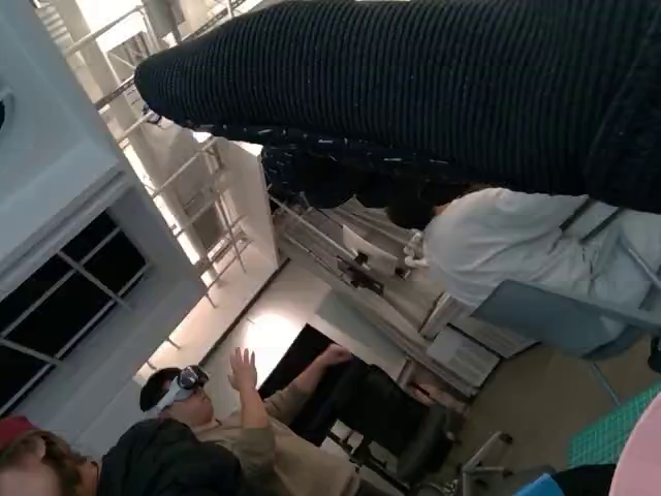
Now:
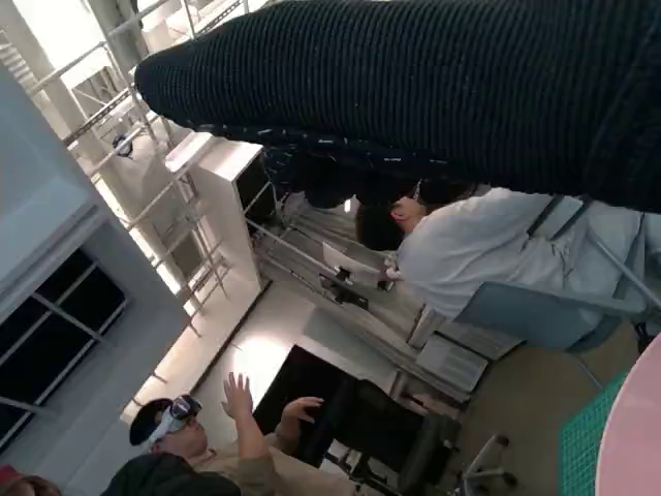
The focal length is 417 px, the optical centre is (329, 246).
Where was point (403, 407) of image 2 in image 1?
[408, 396]
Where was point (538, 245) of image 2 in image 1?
[569, 246]
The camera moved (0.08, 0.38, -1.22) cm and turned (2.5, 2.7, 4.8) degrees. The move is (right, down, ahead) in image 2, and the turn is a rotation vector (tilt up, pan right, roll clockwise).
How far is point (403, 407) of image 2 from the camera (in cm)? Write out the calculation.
In image 1: (408, 396)
Lens distortion: small
Without the rotation = (408, 396) rotated by (-2.5, -2.7, -4.8) degrees = (402, 409)
Parallax in y = 409 - 407 = 2 px, too small to triangulate
Depth by eye: about 269.8 cm
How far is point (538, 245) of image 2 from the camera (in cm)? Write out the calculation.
In image 1: (569, 246)
Lens distortion: small
Without the rotation = (569, 246) rotated by (-2.5, -2.7, -4.8) degrees = (543, 245)
Parallax in x = 543 - 538 = 5 px, too small to triangulate
Depth by eye: about 119.7 cm
